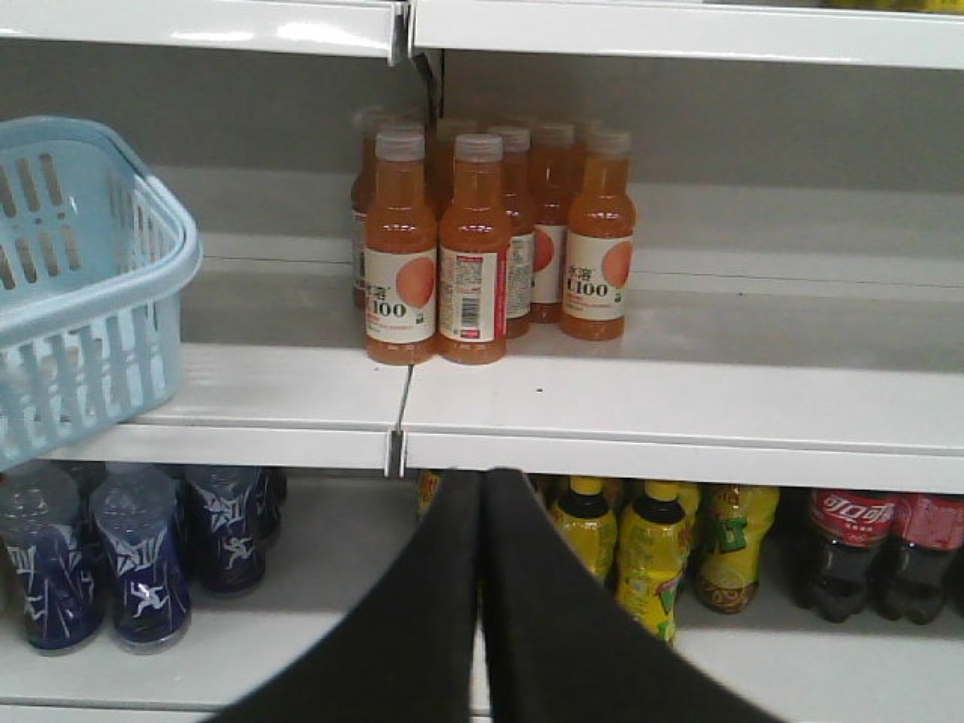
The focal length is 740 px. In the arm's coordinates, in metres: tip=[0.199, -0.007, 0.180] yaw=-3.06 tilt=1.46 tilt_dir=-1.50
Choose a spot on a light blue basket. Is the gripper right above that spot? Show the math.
Light blue basket: pixel (164, 285)
Spot straight below the gripper: below the image
Gap right in the image ≈ -0.195 m
Gap up in the image ≈ 0.374 m
Image right, in the arm's axes = (cos(yaw), sin(yaw)) = (cos(-3.06), sin(-3.06)) = (-0.997, -0.082)
Image up, in the arm's axes = (-sin(yaw), cos(yaw)) = (0.082, -0.997)
Move = gap right × image right + gap up × image up = -0.195 × (-0.997, -0.082) + 0.374 × (0.082, -0.997) = (0.225, -0.357) m
New position = tip + move = (0.199, -0.007) + (0.225, -0.357) = (0.424, -0.364) m
Length of the move = √(0.225² + (-0.357)²) = 0.422 m
Lined up (within 0.02 m)? 0.422 ≥ 0.02, so no
